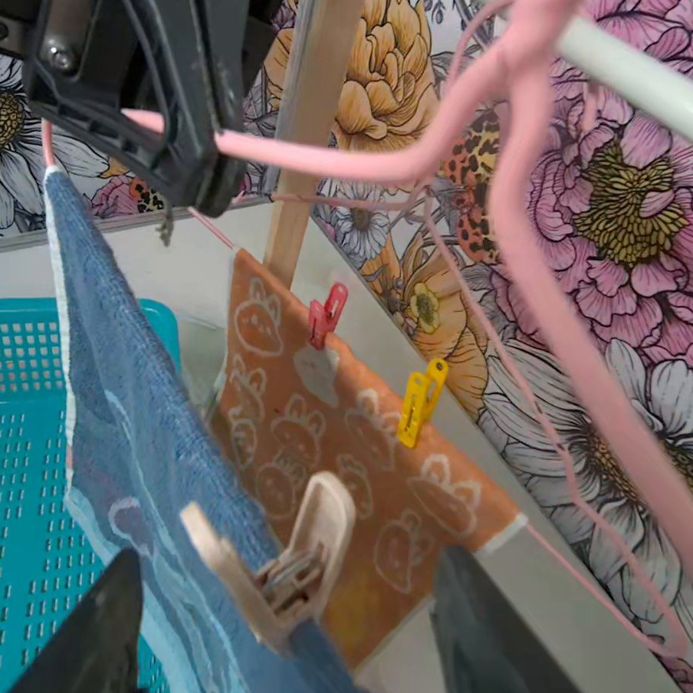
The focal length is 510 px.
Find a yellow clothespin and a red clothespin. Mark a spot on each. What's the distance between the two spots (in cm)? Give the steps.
Yellow clothespin: pixel (421, 402), depth ≈ 30.7 cm
Red clothespin: pixel (324, 313), depth ≈ 33.7 cm
Gap in the image plane ≈ 7.3 cm
Depth gap = 33.7 - 30.7 = 3.0 cm
Total distance = sqrt(gap in the image plane^2 + depth gap^2) = sqrt(7.3^2 + 3.0^2) = 7.9 cm
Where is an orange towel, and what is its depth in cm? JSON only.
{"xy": [332, 429], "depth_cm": 40.2}
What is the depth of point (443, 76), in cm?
58.2
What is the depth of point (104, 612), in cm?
7.6
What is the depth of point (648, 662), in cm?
48.2
